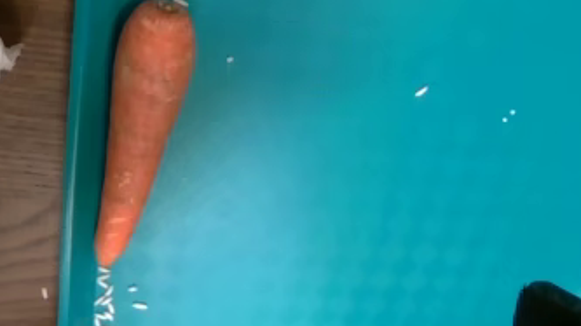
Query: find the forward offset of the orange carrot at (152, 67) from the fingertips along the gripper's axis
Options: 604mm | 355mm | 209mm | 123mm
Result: 123mm
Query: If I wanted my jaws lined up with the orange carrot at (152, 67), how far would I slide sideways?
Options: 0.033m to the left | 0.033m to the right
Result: 0.033m to the left
